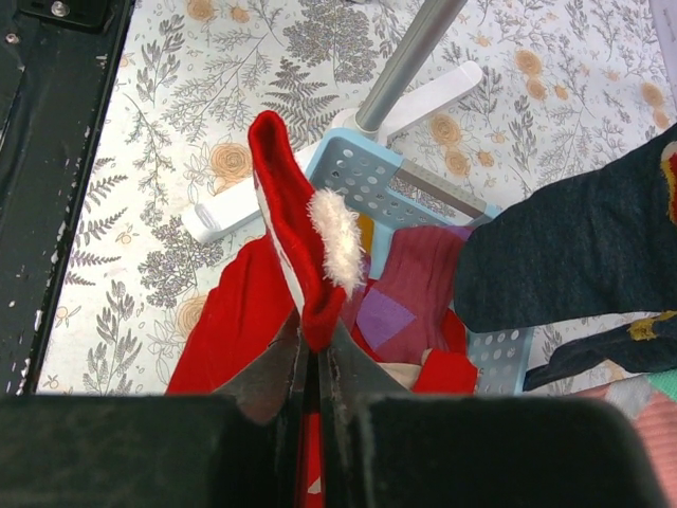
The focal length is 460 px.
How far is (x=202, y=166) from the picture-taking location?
404 mm

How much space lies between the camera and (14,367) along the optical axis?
12.14 inches

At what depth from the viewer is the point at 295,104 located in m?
0.457

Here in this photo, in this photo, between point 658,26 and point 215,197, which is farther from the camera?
point 658,26

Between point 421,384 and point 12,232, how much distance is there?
335 millimetres

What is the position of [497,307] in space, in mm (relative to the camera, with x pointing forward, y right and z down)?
(303, 104, 35)

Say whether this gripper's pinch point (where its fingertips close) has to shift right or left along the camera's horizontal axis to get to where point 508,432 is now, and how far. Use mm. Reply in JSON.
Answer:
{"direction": "right", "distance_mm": 20}

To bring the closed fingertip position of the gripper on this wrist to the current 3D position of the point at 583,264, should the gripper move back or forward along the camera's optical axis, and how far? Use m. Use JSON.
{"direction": "forward", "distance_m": 0.097}

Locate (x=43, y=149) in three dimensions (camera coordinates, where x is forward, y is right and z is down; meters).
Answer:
(0.363, -0.242, -0.086)

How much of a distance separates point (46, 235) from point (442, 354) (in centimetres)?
32.6

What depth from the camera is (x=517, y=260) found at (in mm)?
288

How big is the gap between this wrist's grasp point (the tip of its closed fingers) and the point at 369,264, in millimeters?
267

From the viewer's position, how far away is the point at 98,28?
411 mm

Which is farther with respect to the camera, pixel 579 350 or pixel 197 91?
pixel 197 91

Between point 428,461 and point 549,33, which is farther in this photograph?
point 549,33

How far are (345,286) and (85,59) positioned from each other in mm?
418

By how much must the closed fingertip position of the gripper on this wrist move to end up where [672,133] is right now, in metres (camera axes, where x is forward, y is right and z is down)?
(0.058, 0.154, -0.073)

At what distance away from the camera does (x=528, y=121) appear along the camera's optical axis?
21.81 inches

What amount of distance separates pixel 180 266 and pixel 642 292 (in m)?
0.311

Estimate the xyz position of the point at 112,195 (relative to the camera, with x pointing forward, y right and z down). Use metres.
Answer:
(0.370, -0.187, -0.049)

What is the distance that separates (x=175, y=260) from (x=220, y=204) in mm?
59

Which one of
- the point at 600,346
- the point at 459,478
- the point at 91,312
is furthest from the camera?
the point at 91,312

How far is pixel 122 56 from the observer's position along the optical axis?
0.414 meters

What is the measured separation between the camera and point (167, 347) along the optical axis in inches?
13.62

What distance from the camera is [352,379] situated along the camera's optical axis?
87mm

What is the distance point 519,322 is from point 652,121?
0.510 meters

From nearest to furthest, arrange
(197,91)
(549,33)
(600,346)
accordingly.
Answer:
(600,346)
(197,91)
(549,33)
